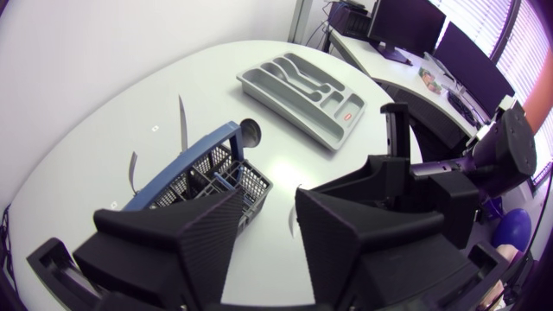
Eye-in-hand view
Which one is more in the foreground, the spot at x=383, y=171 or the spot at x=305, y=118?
The spot at x=383, y=171.
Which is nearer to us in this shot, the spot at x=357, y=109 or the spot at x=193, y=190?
The spot at x=193, y=190.
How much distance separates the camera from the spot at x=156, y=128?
472 mm.
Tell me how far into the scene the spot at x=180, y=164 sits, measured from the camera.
185 mm.
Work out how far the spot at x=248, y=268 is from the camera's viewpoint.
309 mm.
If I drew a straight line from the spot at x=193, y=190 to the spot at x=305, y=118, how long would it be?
372 mm.
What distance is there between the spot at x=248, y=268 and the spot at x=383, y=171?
308 mm.
